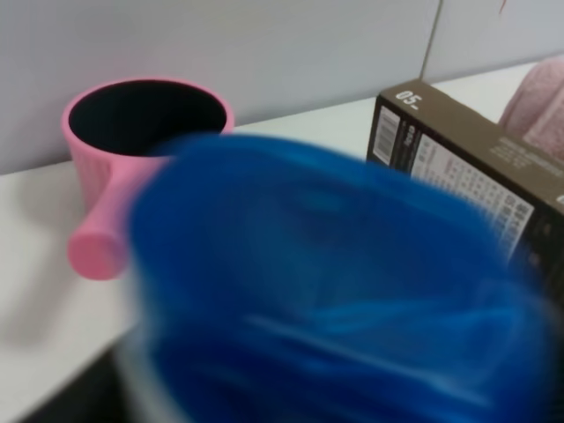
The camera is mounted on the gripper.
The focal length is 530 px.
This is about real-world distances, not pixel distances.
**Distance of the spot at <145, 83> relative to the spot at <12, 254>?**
About 13.7 cm apart.

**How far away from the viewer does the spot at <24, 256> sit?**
29.9 cm, roughly.

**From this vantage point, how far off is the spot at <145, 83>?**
Its depth is about 35.8 cm.

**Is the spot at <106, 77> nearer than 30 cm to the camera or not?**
No

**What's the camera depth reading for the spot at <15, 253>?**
About 30.0 cm.

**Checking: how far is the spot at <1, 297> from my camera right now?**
Roughly 27.2 cm.

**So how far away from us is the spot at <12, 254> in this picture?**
The spot at <12, 254> sits about 29.8 cm away.

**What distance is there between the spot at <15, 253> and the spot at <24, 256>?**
About 0.6 cm apart.

